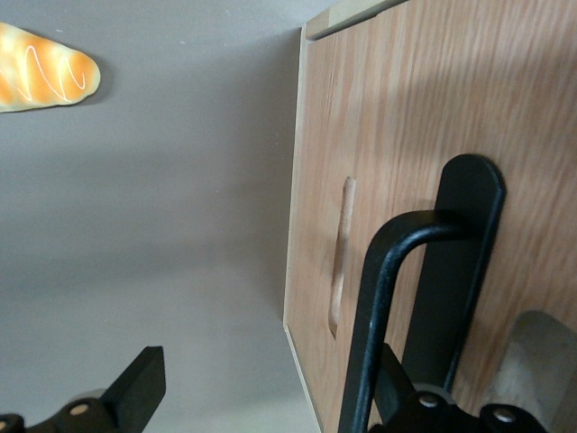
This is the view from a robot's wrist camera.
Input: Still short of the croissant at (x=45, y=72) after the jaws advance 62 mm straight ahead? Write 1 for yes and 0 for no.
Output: 1
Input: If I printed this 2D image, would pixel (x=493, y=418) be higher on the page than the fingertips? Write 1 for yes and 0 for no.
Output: 0.
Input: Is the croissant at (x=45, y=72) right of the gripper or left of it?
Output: Left.
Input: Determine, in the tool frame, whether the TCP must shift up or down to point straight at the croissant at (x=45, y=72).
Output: Up.
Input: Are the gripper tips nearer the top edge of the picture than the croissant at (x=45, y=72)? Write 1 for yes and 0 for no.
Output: 0.
